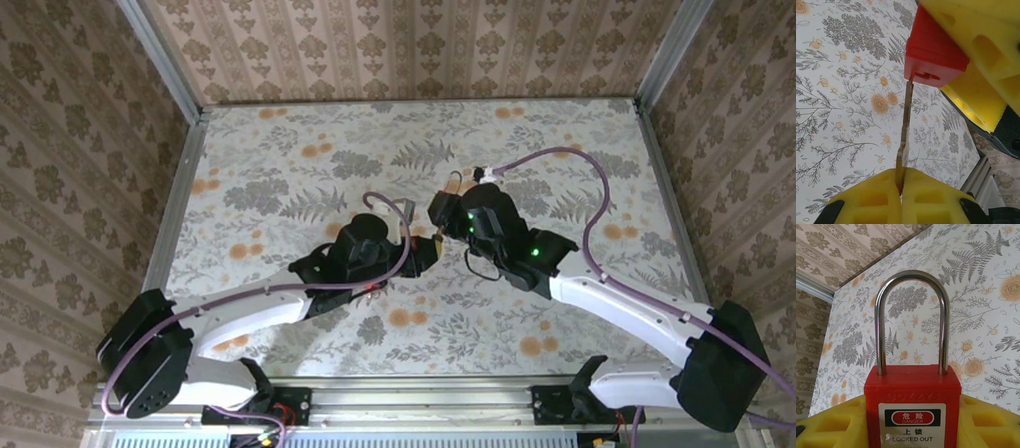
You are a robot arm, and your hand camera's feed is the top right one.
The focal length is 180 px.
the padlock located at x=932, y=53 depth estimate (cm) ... 5.7
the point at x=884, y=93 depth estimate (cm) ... 35.5
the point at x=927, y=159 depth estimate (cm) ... 39.3
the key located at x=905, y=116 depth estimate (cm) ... 9.0
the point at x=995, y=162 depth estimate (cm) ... 63.8
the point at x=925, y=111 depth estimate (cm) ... 44.4
